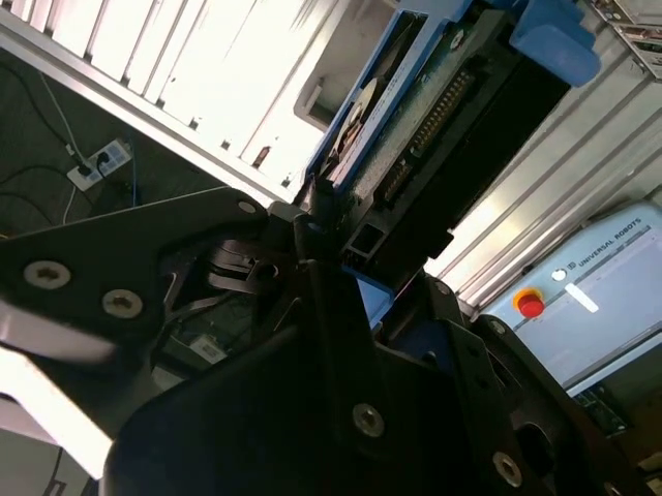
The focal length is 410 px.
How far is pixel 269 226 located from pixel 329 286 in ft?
0.10

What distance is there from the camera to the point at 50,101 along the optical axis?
1.25m

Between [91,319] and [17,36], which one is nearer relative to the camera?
[91,319]

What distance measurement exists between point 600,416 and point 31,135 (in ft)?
8.30

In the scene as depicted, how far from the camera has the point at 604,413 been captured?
1831 mm

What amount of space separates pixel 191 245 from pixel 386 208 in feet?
0.17

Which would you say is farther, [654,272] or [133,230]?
[654,272]

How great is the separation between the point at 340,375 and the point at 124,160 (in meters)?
1.46

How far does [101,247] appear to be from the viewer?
0.08 m

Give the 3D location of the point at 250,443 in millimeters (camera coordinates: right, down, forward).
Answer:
(-12, 29, 60)

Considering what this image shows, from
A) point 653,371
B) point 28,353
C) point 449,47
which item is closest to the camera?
point 28,353

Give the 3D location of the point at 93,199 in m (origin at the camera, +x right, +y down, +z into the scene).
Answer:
(-0.811, -0.159, 1.403)

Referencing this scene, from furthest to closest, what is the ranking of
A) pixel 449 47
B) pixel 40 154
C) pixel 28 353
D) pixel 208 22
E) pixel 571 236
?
pixel 40 154 → pixel 571 236 → pixel 208 22 → pixel 449 47 → pixel 28 353

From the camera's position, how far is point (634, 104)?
1.410ft

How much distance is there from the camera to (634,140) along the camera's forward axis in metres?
0.45

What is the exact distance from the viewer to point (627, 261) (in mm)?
489

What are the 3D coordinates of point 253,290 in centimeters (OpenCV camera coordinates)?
(-2.0, 1.2, 10.8)

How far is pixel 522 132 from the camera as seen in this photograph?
96 mm

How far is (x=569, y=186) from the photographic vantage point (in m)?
0.48

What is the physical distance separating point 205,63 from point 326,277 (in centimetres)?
40.1

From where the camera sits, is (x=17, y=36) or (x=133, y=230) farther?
(x=17, y=36)

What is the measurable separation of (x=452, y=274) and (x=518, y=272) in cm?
8.8

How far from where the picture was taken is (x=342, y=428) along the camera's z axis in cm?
6.1
